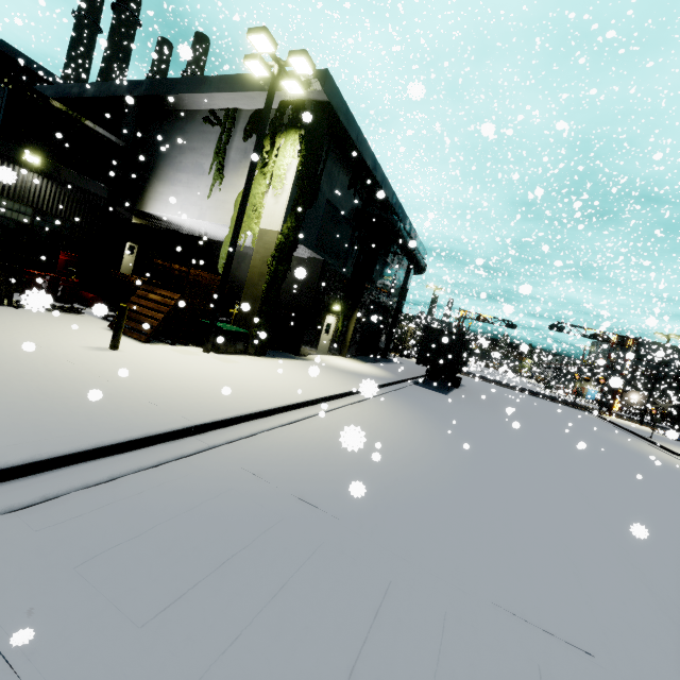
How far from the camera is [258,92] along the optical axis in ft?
43.2

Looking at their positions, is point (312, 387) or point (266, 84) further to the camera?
point (266, 84)

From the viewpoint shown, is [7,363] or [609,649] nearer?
[609,649]

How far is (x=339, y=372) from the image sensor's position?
1541 cm

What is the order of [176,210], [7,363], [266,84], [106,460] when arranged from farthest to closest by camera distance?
[176,210], [266,84], [7,363], [106,460]

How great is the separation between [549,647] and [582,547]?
9.84 feet

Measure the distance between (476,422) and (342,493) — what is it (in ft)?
34.2

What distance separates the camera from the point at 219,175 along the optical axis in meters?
14.8

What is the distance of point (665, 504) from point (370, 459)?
30.0 ft

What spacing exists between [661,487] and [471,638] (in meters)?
12.8

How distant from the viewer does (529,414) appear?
69.7ft

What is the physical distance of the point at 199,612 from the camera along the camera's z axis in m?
2.67

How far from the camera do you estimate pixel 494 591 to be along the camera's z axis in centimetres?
386

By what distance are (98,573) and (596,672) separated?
452cm

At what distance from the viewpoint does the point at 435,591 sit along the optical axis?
3.61m

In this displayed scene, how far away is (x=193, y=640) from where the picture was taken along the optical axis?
2449 mm

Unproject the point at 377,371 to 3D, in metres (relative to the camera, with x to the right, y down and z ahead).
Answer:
(2.20, 1.83, 19.83)

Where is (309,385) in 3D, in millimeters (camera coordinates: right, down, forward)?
(-974, 1453, 10938)

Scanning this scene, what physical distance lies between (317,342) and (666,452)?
2236 centimetres

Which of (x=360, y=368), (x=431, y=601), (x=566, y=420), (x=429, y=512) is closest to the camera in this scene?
(x=431, y=601)

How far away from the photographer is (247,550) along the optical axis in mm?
3447

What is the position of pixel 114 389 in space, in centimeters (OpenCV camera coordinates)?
(-402, 88, 606)
